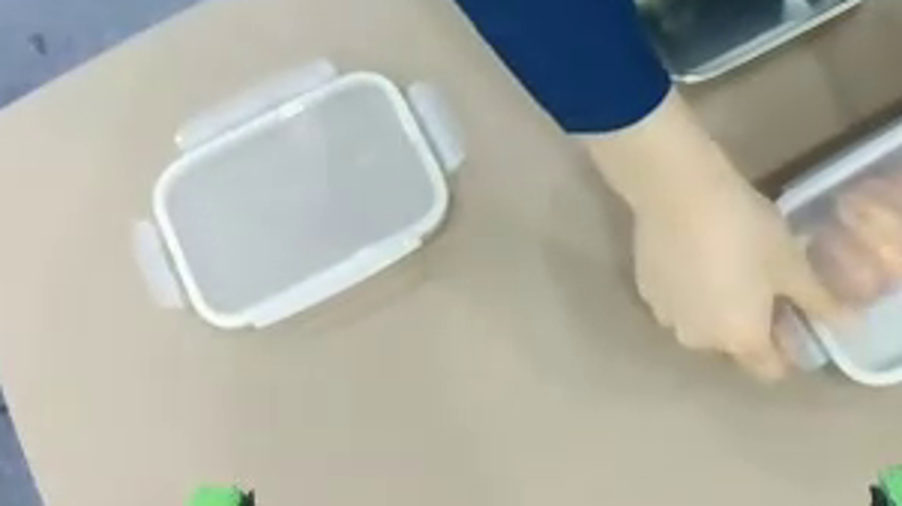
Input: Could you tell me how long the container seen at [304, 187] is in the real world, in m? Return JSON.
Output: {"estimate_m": 0.234}
